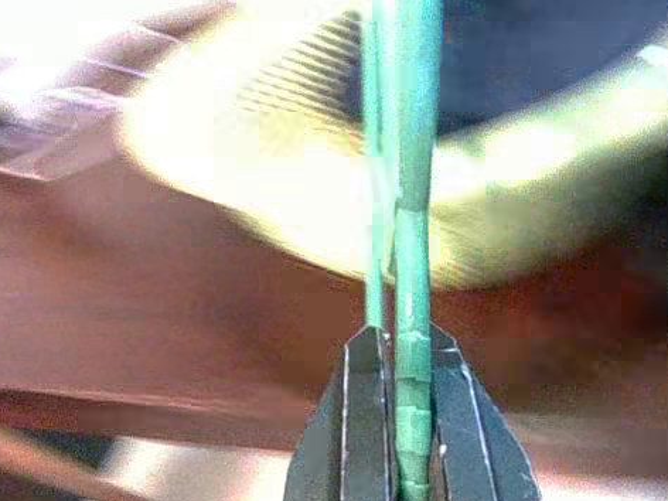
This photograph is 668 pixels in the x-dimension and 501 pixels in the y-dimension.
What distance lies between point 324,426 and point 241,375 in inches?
8.48

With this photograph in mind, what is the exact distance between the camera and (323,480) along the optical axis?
71 millimetres

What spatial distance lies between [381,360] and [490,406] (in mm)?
18

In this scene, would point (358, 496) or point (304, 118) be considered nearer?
point (358, 496)

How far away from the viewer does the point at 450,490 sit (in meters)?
0.066

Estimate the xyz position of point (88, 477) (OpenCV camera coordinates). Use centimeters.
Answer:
(-36.2, 33.6, 84.1)

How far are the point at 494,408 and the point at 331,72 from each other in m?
0.335

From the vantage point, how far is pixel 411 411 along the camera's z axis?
7.6 cm

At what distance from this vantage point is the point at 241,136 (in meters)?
0.338

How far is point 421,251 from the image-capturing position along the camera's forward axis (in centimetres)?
8.3

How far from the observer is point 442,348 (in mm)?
91

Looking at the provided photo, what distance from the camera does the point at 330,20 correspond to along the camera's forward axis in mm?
372

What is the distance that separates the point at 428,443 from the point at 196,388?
0.234 metres

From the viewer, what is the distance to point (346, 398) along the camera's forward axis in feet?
0.269

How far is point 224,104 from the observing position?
0.341 meters

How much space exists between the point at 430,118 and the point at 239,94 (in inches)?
11.46

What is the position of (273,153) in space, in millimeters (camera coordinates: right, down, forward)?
(-36, -58, 351)

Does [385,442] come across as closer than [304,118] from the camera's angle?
Yes

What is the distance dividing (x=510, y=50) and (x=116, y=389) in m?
0.269

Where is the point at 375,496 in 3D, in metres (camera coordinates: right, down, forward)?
(0.005, 0.029, 0.067)
